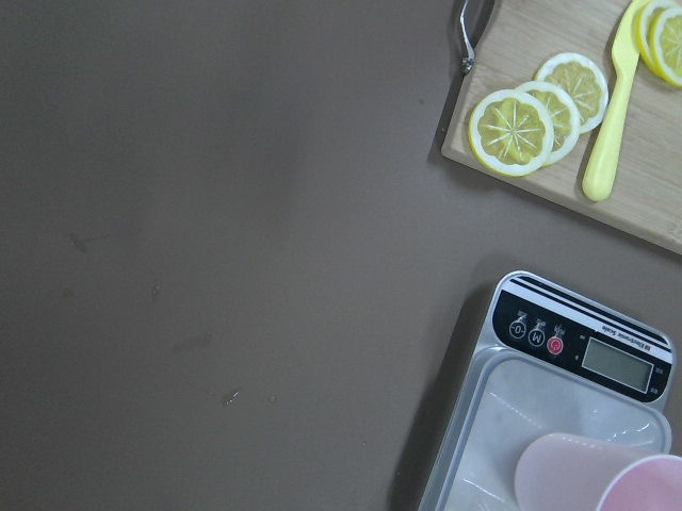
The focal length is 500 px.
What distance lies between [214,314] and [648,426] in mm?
289

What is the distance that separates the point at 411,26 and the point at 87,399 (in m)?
0.320

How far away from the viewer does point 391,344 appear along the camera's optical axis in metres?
0.329

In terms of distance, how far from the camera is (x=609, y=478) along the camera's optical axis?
224mm

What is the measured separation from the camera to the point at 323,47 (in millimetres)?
332

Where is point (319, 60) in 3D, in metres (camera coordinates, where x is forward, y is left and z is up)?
(0.331, 0.015, 0.133)

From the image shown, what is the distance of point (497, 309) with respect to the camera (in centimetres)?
32.3

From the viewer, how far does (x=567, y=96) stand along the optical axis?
0.337 meters

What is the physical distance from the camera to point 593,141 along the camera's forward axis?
13.74 inches

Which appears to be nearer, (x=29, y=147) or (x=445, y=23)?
(x=29, y=147)

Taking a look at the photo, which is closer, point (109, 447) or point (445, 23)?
point (109, 447)

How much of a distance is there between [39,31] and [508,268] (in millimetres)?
337

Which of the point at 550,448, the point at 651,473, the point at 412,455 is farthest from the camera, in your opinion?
the point at 412,455

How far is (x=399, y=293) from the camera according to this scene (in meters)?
0.332

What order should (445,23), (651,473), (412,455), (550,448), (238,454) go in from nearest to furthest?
(651,473)
(550,448)
(238,454)
(412,455)
(445,23)

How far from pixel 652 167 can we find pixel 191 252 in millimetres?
328

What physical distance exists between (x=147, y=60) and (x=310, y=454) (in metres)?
0.268

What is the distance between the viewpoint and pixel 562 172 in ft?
1.124

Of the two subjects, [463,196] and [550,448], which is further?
[463,196]

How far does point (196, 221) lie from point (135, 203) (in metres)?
0.037

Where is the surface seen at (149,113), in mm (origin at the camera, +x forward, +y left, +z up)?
(308, 119, 90)

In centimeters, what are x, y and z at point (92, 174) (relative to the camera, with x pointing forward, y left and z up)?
(29.9, 15.0, 5.1)

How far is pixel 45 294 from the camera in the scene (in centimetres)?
29.0
